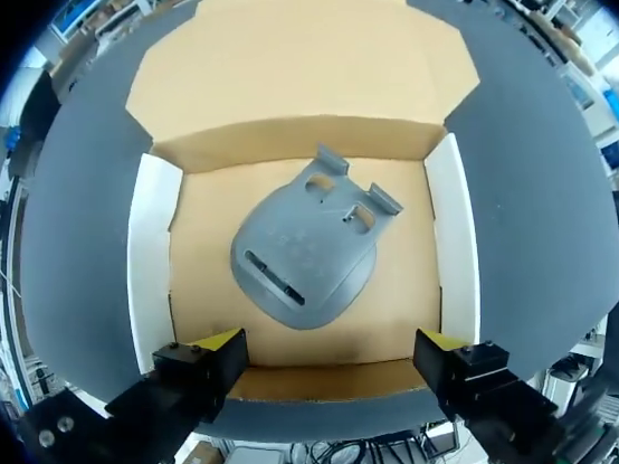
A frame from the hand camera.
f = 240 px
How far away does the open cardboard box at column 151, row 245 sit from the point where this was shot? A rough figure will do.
14 centimetres
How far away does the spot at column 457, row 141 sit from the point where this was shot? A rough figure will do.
16 centimetres
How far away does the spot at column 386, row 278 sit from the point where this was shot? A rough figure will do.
14 centimetres
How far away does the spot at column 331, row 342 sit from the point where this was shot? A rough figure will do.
14 centimetres
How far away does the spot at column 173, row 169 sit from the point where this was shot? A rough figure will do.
15 centimetres
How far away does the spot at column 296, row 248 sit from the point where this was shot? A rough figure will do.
14 centimetres
